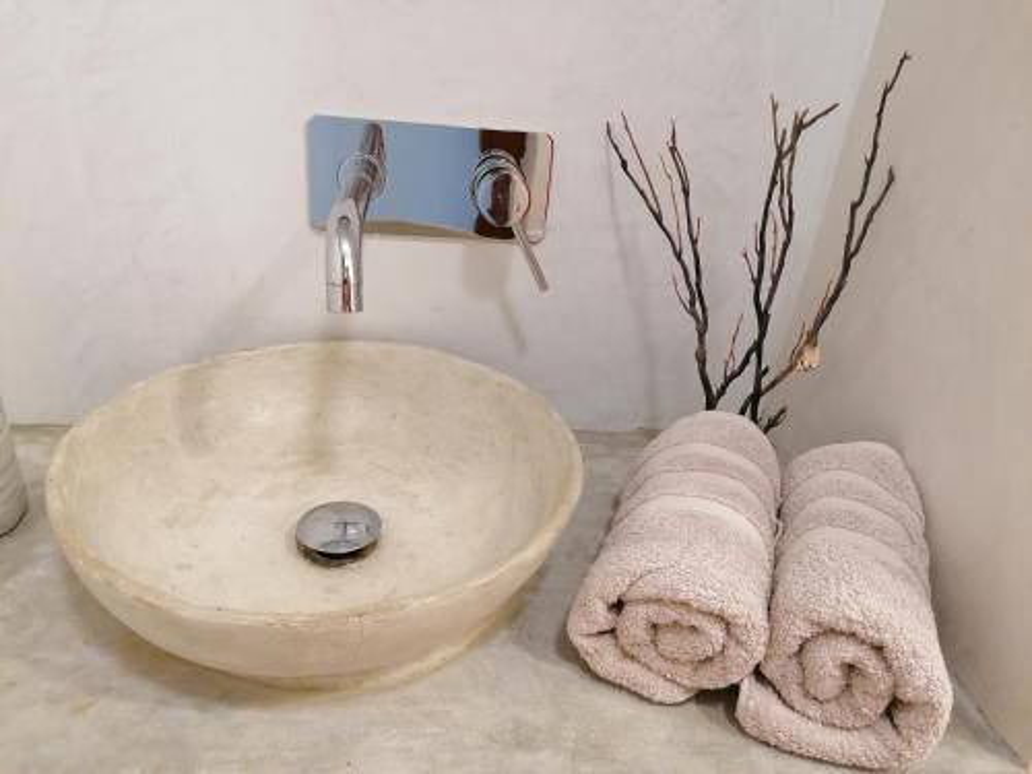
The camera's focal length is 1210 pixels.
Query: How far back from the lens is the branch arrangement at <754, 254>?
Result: 108.0 cm.
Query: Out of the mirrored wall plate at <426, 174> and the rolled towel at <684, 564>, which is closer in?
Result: The rolled towel.
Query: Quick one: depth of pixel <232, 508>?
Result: 97.2 cm.
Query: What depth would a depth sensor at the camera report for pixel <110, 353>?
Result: 106.2 cm.
